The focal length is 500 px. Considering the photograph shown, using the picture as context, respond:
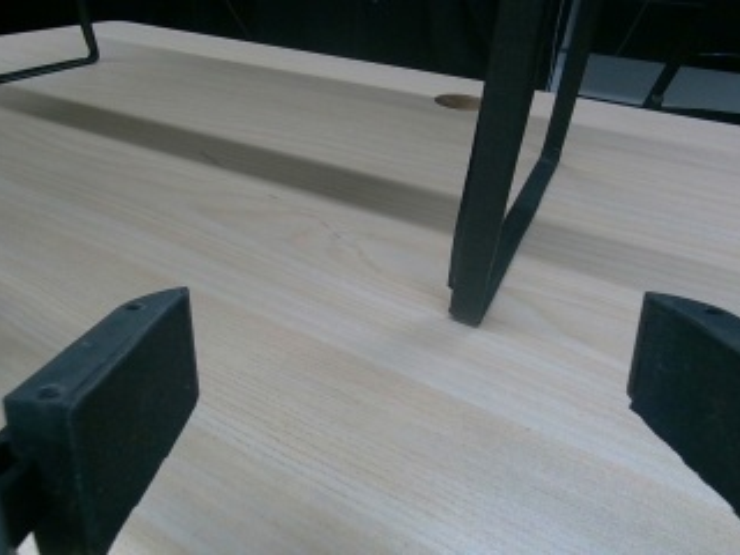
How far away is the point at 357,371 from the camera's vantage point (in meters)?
0.07

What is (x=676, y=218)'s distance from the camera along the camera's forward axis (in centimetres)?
12.2

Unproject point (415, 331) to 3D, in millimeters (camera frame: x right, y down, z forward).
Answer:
(7, 9, 82)

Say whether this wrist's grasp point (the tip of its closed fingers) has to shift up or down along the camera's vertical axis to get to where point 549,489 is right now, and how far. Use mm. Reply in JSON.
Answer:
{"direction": "down", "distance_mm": 19}

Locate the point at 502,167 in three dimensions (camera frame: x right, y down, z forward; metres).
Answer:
(0.017, -0.014, 0.066)

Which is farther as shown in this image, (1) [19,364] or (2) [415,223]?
(2) [415,223]

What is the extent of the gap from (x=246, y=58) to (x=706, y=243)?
0.21m

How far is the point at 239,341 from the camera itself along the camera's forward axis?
0.08 metres

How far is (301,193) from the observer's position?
12.3cm

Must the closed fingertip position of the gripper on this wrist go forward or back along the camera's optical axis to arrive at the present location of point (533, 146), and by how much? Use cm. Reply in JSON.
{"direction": "forward", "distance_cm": 4.7}

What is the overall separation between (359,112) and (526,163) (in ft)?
0.21

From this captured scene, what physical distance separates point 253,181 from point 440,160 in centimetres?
5.4

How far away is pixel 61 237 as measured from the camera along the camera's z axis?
3.96 inches

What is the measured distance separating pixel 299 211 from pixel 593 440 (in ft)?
0.25

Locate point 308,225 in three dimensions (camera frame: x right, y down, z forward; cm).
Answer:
(-1.3, -1.1, 11.0)

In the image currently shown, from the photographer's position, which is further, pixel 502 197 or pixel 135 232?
pixel 135 232

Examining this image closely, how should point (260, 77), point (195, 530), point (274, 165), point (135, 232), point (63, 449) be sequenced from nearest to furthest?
point (63, 449) < point (195, 530) < point (135, 232) < point (274, 165) < point (260, 77)

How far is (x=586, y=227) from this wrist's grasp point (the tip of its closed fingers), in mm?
46

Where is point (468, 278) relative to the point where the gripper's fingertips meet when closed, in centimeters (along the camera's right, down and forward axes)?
(0.8, -0.6, -3.5)

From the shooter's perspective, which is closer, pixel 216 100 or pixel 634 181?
pixel 634 181

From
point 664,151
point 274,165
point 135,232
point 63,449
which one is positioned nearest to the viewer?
point 63,449

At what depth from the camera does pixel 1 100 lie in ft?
0.57

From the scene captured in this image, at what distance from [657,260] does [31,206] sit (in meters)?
0.14

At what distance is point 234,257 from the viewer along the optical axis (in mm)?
97

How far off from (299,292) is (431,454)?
39 millimetres

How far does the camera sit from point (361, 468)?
0.06 meters

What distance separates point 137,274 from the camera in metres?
0.09
